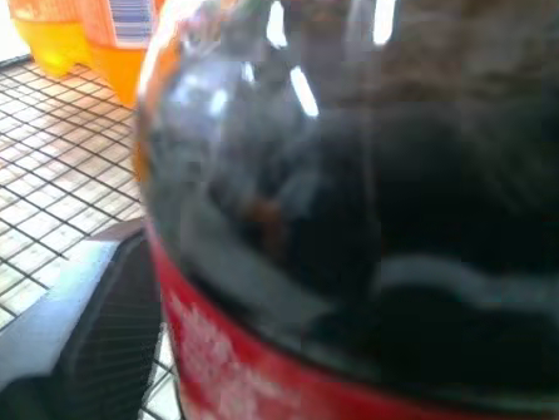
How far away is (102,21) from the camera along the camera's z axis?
0.822ft

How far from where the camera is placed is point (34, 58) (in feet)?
1.044

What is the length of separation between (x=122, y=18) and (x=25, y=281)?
0.445ft

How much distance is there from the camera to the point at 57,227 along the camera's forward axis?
0.218 metres

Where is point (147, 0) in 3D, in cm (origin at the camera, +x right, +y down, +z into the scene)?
(-6.5, -10.3, 24.4)

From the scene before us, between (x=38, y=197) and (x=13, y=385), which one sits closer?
(x=13, y=385)

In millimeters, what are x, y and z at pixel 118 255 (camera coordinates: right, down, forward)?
(-23, 6, 72)

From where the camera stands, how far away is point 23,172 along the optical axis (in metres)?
0.248

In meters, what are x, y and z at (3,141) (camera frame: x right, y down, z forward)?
(-0.147, -0.037, 0.267)

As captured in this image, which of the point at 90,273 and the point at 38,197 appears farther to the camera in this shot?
the point at 38,197

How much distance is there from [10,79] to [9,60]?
28mm

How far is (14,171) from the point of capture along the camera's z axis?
0.249m

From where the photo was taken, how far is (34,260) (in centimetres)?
20.4

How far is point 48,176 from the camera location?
0.805 feet

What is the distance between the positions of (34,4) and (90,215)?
14.1 centimetres

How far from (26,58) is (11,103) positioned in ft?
0.213

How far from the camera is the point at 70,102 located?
0.979 feet

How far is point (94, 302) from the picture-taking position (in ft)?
0.215
